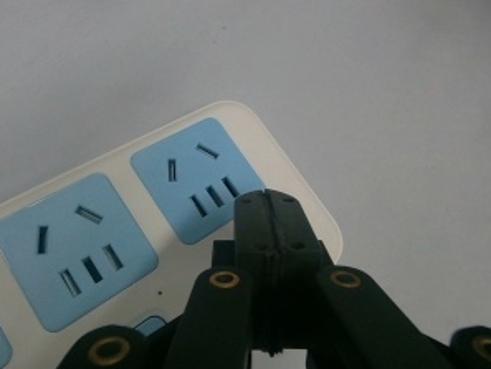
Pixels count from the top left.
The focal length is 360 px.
Side to side, the width of the end socket is about 3.4 cm.
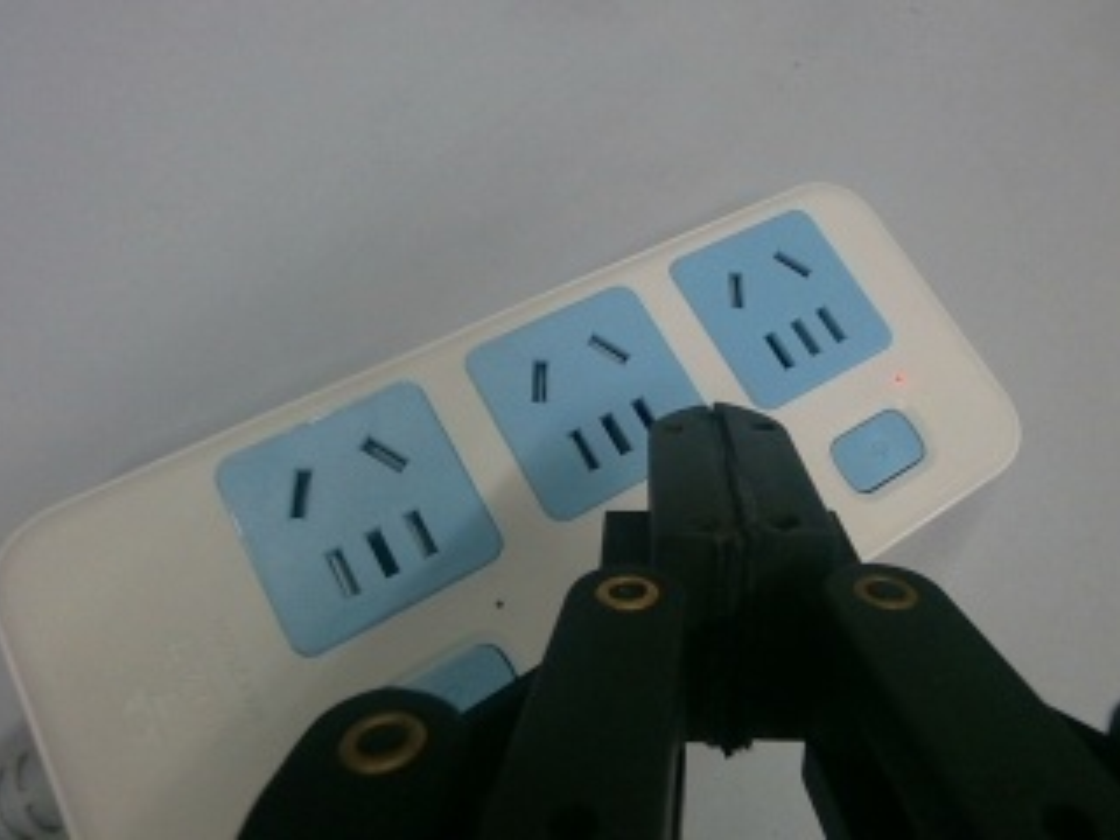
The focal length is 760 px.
Side to side, the width of the blue switch button is about 1.1 cm.
